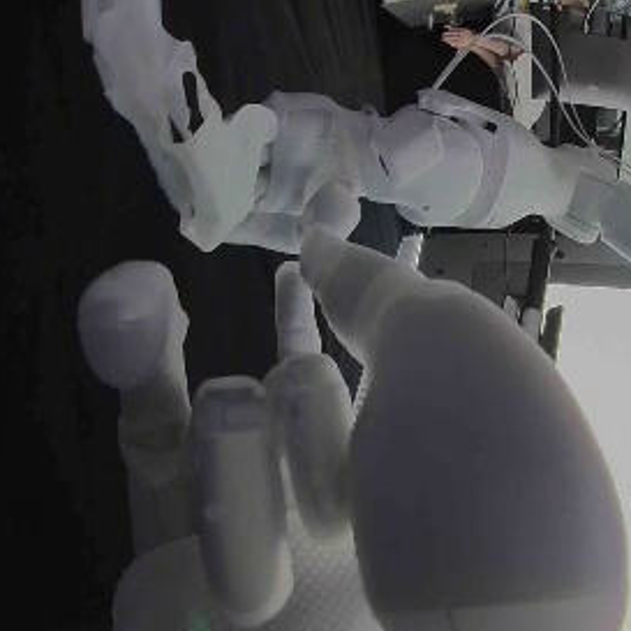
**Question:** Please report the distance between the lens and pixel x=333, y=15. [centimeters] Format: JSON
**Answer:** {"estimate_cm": 154.7}

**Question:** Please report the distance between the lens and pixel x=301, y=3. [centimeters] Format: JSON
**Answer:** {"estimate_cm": 124.9}

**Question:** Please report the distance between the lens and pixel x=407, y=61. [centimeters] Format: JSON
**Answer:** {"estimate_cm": 223.6}

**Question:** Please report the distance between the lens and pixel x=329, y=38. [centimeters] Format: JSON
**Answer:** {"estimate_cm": 150.9}

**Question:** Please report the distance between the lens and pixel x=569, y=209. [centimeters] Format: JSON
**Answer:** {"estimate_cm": 33.6}

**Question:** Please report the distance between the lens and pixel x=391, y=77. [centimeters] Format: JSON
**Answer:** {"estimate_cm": 235.5}

